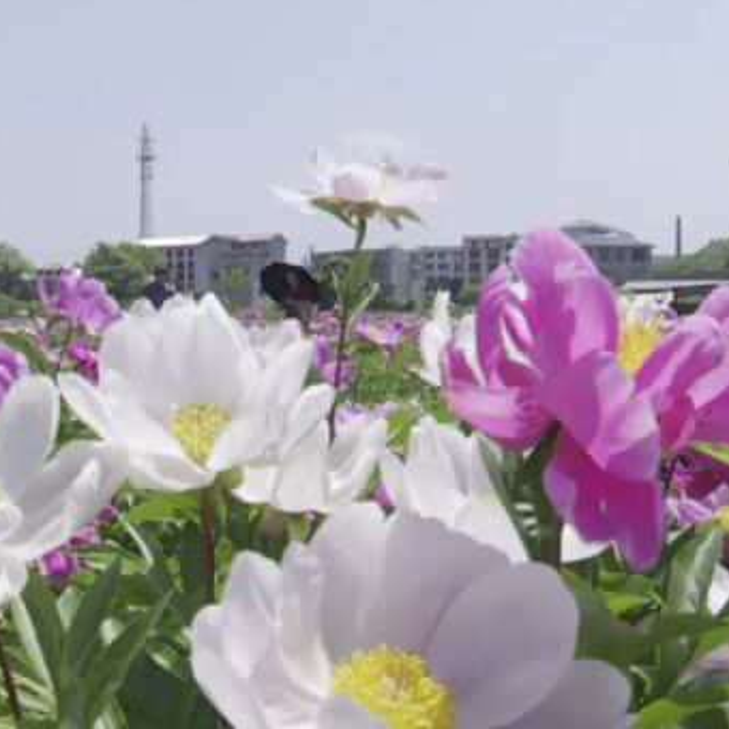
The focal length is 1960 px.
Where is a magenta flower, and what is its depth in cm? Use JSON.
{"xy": [567, 393], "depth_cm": 68.1}
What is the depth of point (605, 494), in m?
0.682
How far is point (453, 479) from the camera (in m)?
0.686
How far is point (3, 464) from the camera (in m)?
0.686
